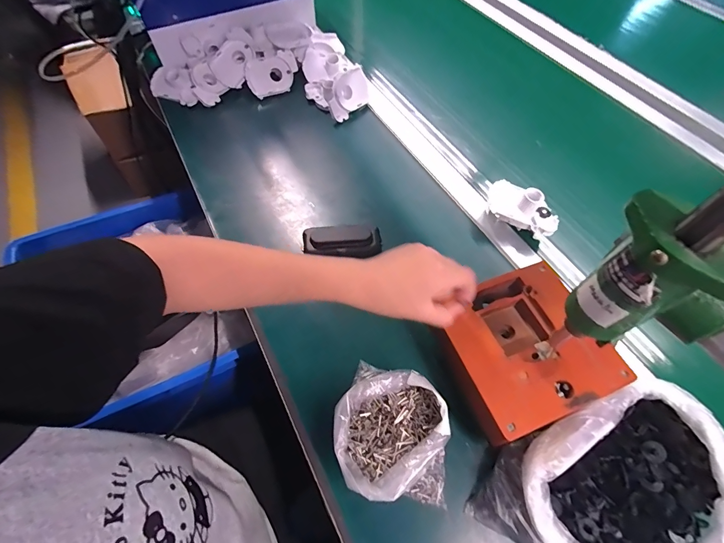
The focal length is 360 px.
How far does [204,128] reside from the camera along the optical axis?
26.11 inches

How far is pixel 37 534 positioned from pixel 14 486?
27 mm

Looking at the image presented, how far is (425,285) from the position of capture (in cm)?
31.8

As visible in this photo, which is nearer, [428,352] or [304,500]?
[428,352]

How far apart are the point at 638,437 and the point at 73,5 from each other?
6.724 ft

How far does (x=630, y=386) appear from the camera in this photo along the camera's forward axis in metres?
0.360

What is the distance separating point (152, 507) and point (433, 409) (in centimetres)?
24.3

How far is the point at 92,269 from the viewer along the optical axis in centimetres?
27.7

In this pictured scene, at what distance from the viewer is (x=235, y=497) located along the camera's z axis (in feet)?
1.299

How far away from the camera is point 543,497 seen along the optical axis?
318mm

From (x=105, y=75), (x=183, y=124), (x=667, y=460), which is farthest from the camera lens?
(x=105, y=75)

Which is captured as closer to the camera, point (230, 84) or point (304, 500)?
point (304, 500)

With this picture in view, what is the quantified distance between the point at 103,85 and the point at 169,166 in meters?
0.382

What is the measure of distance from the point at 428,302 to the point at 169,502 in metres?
0.245

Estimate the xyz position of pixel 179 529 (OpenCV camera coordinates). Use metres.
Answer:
(-0.123, 0.174, 0.243)

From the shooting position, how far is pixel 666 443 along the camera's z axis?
1.137ft

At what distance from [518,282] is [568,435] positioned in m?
0.161

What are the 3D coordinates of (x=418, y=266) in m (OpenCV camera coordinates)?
(0.051, -0.005, 0.325)

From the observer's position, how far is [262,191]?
0.576 metres

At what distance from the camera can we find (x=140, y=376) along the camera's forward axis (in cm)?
58.1

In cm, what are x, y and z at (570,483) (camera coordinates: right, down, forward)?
(19.9, 20.3, 34.4)

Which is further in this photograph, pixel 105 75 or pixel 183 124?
pixel 105 75

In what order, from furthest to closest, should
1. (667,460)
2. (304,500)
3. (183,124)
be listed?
(183,124) → (304,500) → (667,460)
